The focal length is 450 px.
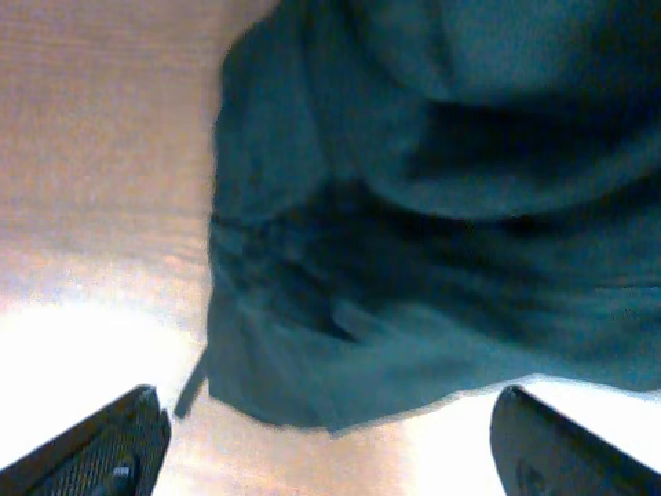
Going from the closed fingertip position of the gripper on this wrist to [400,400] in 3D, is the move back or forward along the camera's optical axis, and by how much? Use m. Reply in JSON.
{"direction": "forward", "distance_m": 0.223}

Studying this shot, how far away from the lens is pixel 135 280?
389mm

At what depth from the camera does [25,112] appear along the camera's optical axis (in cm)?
40.9

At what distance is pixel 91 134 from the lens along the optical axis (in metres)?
0.395

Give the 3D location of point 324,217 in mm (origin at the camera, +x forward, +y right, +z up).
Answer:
(319, -4, 22)

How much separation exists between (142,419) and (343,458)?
0.306 m

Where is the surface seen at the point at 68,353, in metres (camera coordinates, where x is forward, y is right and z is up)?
(0.405, -0.241, -0.097)

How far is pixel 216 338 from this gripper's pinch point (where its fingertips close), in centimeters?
28.6

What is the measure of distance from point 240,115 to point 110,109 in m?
0.141

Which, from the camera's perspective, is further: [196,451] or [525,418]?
[196,451]

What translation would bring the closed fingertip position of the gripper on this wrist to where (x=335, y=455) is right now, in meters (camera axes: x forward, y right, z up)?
(0.262, 0.005, -0.131)

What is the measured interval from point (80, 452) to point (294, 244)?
0.866 ft

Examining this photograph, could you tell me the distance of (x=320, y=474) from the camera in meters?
0.360

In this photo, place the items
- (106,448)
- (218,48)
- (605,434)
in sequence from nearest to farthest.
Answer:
(106,448), (605,434), (218,48)

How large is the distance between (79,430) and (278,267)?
0.259 metres

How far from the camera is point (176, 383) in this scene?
384 mm

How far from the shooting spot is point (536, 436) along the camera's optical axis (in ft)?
0.248

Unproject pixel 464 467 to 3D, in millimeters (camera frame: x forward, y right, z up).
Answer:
(337, 101, -166)

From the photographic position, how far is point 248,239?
340 mm

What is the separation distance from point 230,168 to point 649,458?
0.366 metres

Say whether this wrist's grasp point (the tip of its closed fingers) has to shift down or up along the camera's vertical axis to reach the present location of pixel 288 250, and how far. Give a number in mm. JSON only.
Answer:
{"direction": "up", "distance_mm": 33}

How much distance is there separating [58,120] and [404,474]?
1.397ft

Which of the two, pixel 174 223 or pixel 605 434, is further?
pixel 174 223

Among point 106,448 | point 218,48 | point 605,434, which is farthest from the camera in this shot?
point 218,48

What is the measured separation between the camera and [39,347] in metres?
0.412

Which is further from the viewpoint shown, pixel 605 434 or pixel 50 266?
pixel 50 266

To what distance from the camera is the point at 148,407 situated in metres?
0.087
